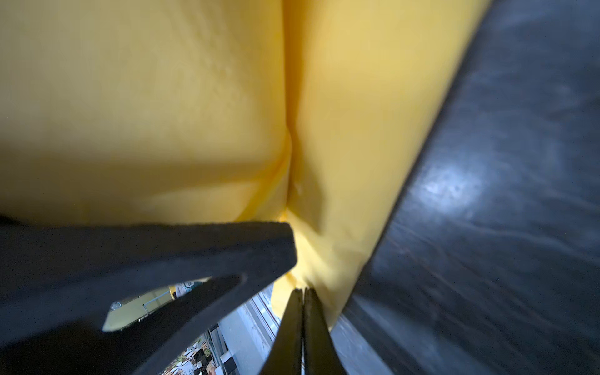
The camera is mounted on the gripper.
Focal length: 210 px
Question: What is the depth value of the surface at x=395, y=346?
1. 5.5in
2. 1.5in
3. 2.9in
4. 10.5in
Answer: 3. 2.9in

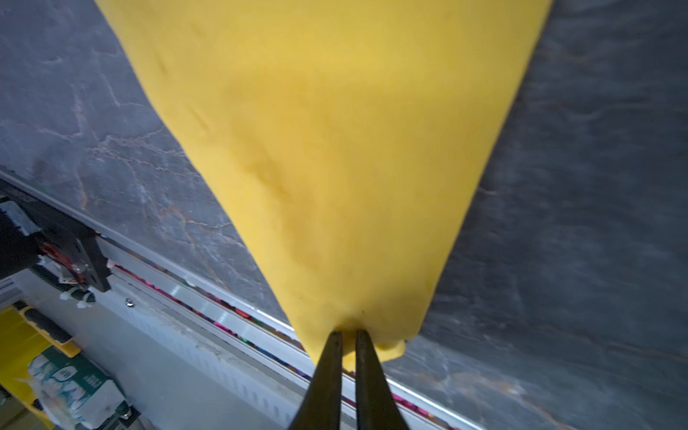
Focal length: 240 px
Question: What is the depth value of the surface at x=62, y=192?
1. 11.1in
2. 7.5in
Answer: 2. 7.5in

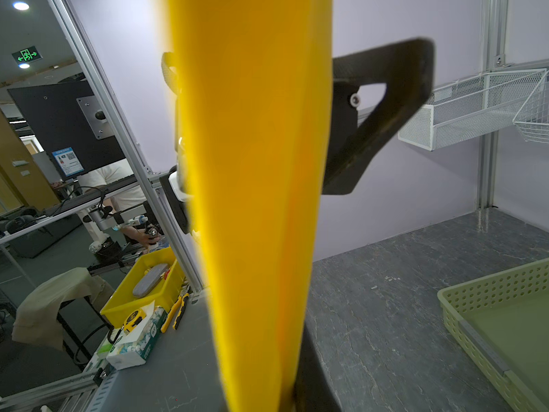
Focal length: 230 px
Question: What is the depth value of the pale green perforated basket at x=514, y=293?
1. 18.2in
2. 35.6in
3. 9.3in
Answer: 1. 18.2in

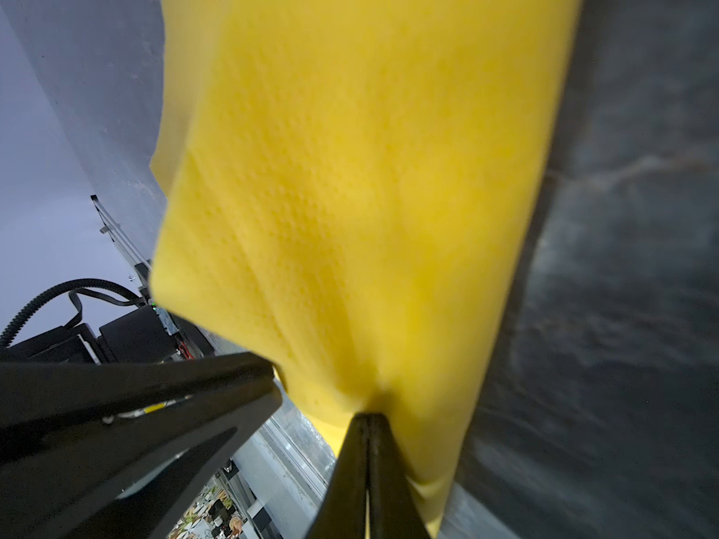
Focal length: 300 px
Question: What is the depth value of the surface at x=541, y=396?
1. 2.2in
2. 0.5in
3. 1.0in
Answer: 1. 2.2in

